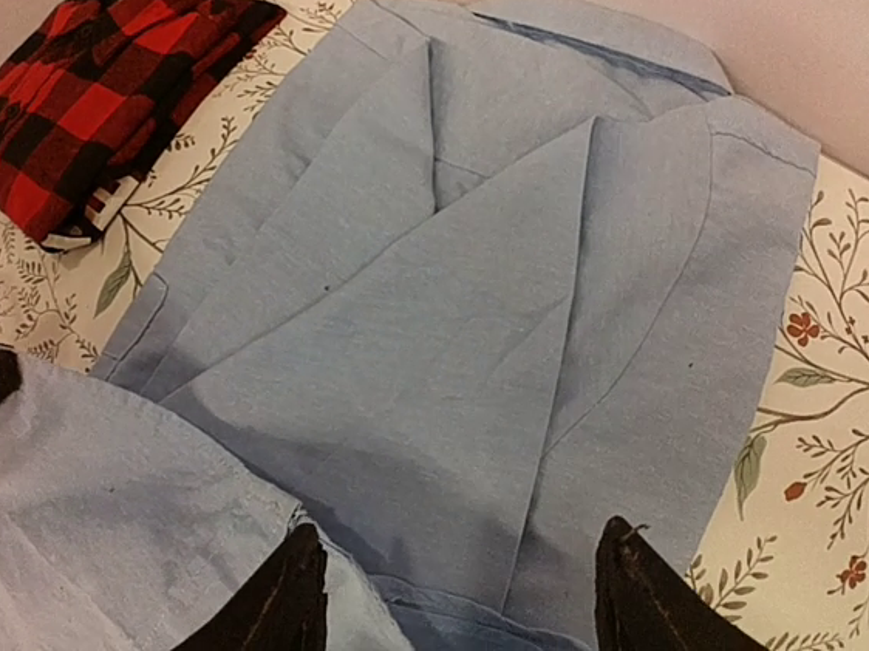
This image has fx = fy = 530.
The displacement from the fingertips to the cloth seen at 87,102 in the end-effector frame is 23 centimeters to the left, 7 centimeters up and 22 centimeters forward.
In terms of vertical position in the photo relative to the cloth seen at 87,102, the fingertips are further down.
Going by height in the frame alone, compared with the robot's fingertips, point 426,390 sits higher.
